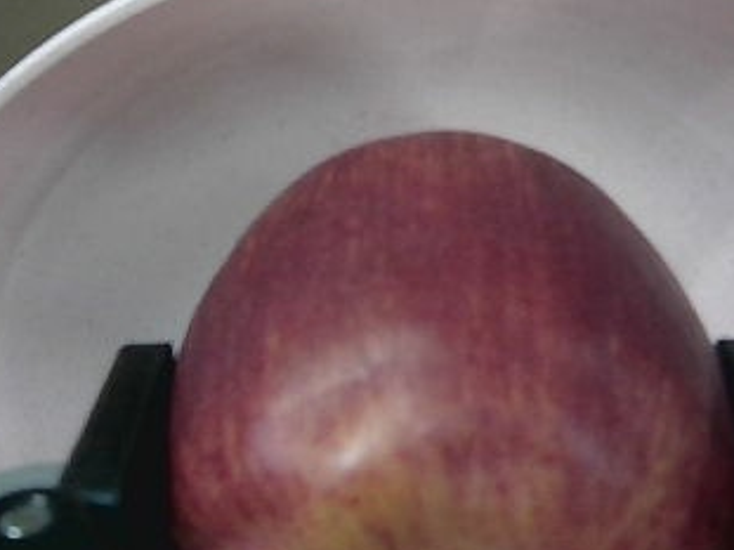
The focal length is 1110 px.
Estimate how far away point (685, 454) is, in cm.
12.1
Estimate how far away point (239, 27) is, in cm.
16.3
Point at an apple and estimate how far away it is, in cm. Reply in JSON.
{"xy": [456, 482], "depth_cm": 11.4}
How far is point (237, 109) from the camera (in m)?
0.176
